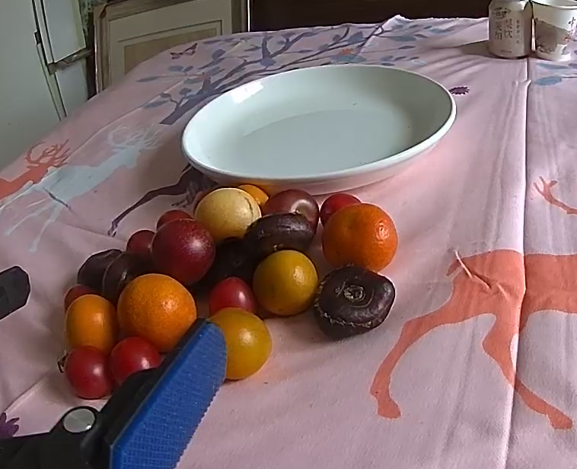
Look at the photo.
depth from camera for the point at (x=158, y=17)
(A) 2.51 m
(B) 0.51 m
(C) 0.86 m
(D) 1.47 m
D
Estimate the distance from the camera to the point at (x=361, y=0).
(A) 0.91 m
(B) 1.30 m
B
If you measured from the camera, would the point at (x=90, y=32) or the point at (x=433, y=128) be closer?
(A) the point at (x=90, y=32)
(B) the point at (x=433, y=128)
B
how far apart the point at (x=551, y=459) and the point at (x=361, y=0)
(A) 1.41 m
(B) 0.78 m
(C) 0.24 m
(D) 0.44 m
A
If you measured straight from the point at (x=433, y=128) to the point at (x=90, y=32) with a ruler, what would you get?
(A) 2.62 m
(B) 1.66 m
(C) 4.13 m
B
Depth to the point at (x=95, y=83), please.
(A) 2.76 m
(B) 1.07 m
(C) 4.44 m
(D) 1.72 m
D
